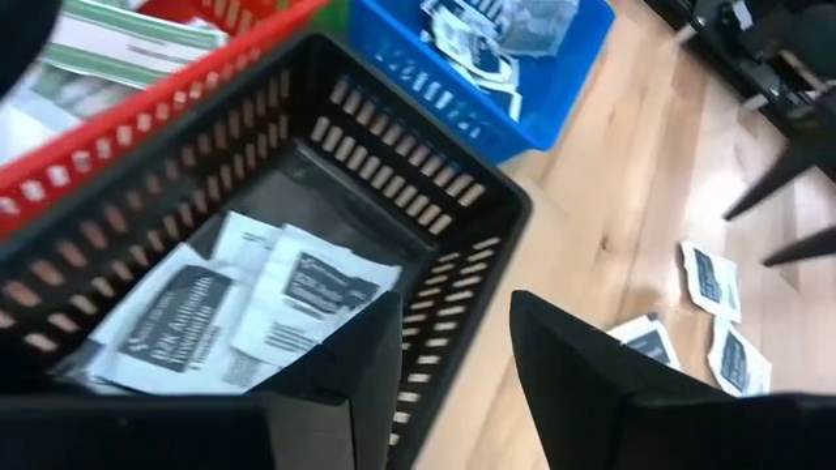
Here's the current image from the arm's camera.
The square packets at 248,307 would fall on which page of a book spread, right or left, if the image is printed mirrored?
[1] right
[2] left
[1]
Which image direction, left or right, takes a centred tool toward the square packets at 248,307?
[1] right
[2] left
[2]
